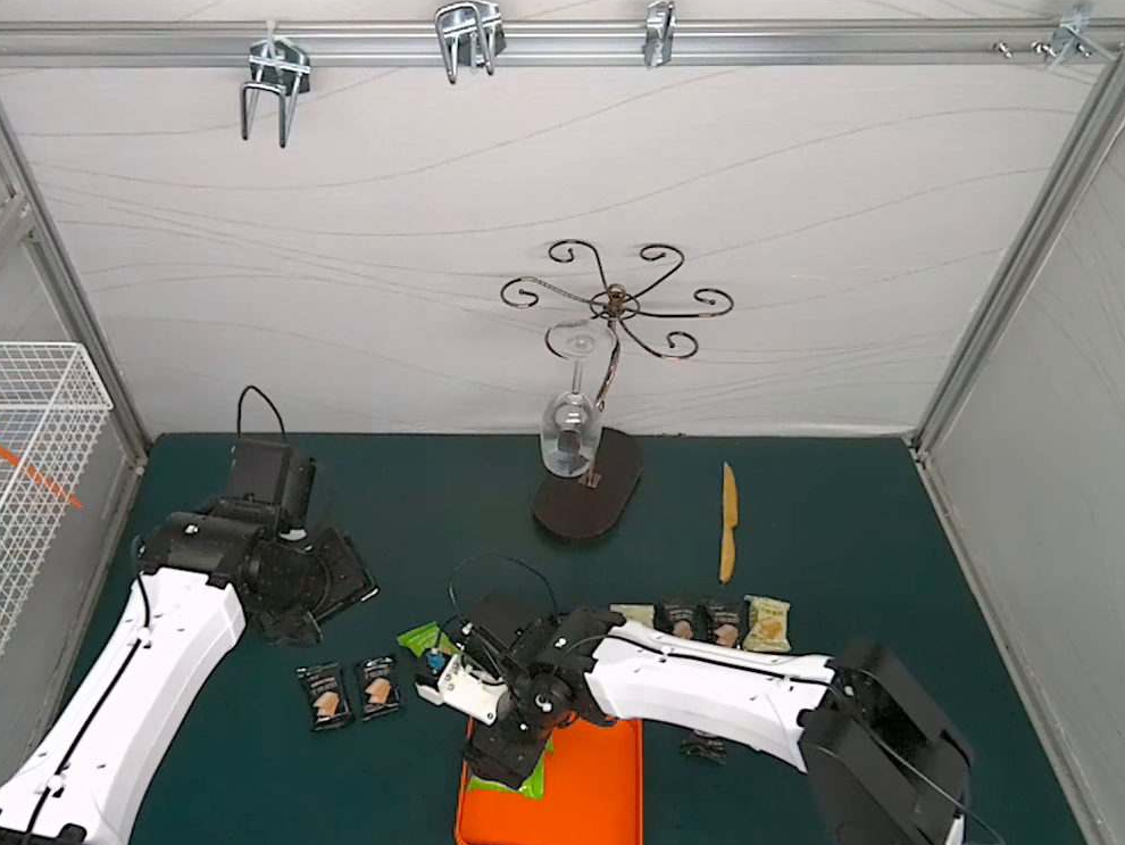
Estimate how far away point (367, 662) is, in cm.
98.4
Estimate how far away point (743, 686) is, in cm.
55.4
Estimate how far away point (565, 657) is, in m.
0.653
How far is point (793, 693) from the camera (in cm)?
53.3
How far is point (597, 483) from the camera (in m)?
1.164
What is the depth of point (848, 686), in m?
0.540
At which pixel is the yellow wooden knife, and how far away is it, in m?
(730, 502), 1.165 m
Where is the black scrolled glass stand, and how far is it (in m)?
(584, 508), 1.155 m
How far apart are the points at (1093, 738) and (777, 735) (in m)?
0.665
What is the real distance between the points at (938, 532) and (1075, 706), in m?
0.273
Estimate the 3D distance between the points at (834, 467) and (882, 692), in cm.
75.5
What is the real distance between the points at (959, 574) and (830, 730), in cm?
72.3
